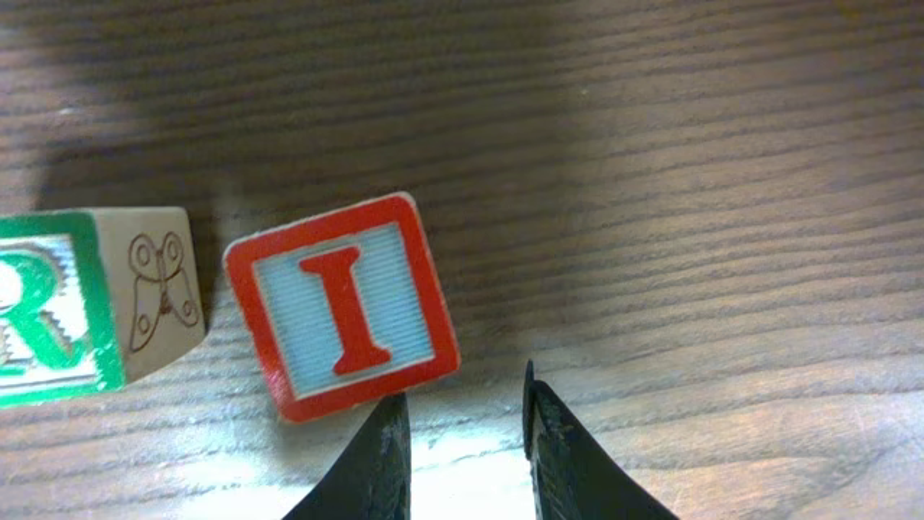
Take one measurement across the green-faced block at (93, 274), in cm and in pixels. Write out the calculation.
Real size ≈ 2.7 cm
Edge pixels: (87, 210), (104, 390)
Size in pixels = √((104 - 87)² + (390 - 210)²) = 181 px
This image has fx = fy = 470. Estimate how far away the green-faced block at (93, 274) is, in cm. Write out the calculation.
Depth = focal length · real size / size in pixels = 470 · 2.7 / 181 = 7.0 cm
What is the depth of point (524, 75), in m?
0.103
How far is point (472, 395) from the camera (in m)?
0.108
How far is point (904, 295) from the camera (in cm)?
12.0
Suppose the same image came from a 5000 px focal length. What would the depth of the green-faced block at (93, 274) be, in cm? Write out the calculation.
Depth = focal length · real size / size in pixels = 5000 · 2.7 / 181 = 74.6 cm
